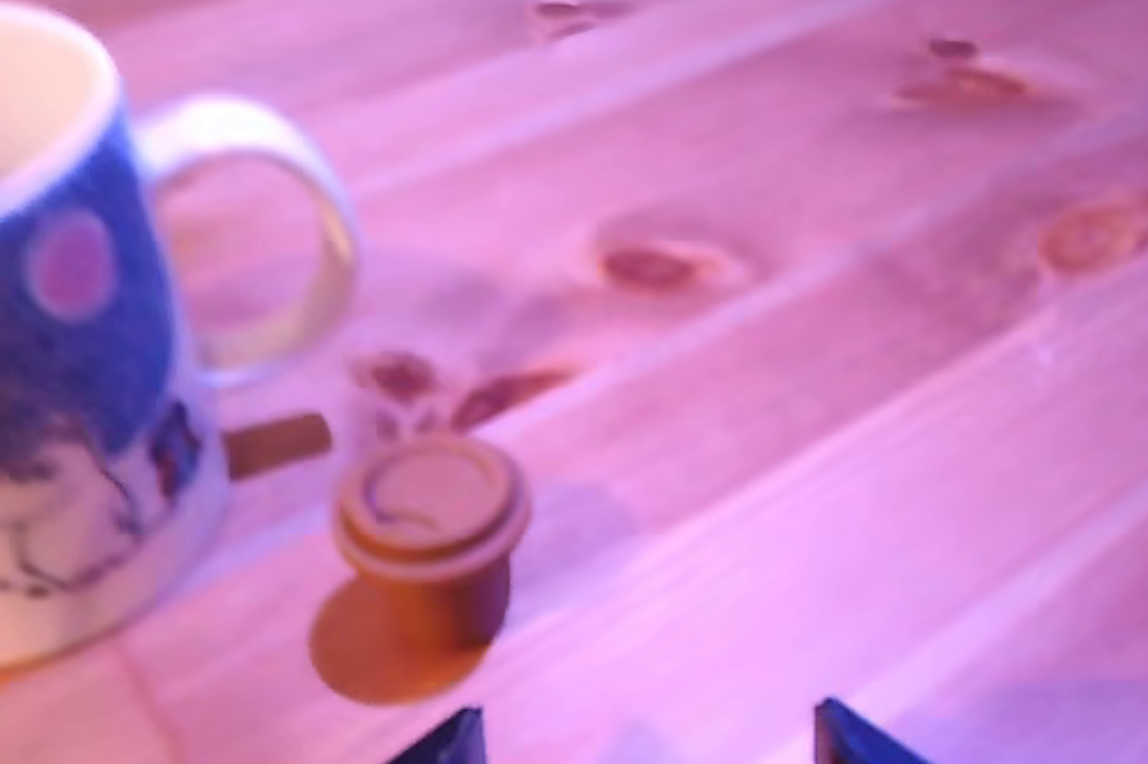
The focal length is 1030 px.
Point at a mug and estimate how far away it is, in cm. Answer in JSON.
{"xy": [1, 340], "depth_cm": 13.4}
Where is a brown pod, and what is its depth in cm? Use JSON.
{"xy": [430, 549], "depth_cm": 15.2}
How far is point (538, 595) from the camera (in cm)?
18.4
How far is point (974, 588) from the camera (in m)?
0.18
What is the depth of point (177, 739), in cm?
16.5
